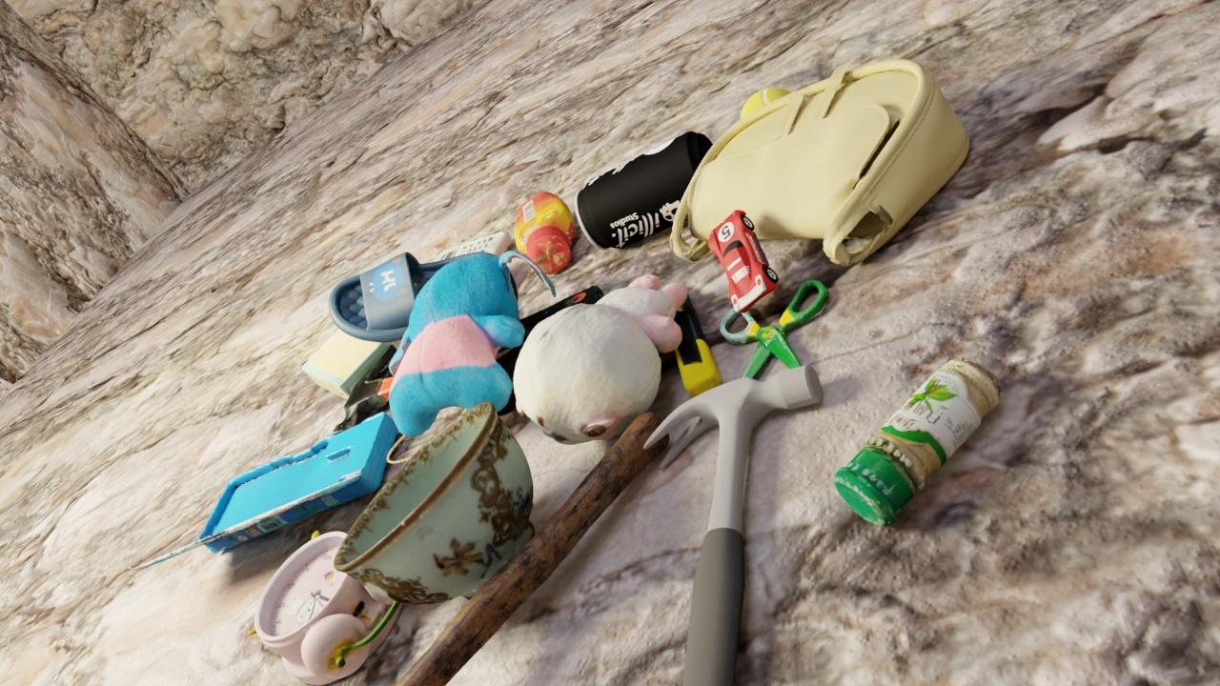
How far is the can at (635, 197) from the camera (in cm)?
90.5
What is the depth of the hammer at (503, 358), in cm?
93.5
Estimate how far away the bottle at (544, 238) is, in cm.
102.6
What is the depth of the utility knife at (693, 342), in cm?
74.6
